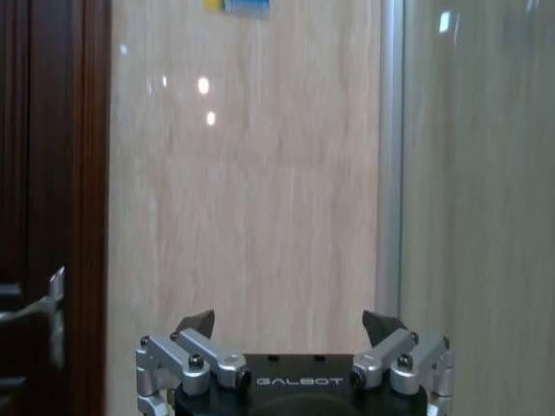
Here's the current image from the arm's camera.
**Give me the depth of the point at x=17, y=259.**
Somewhere near 603 millimeters.

**Give me the direct distance from the point at x=498, y=346 to the point at x=429, y=292.**
About 198 millimeters apart.

**Please compute the straight-line distance between the point at x=17, y=259 and the point at x=270, y=380.**
Estimated: 701 millimeters.

**So which is further, the point at x=498, y=346 or the point at x=270, y=380?**
It's the point at x=498, y=346.

**What's the z-distance of the point at x=429, y=292 from the camera?**
Estimated at 652 millimeters.

**What depth would a depth sensor at the camera report for the point at x=243, y=342?**
583 millimeters, roughly.

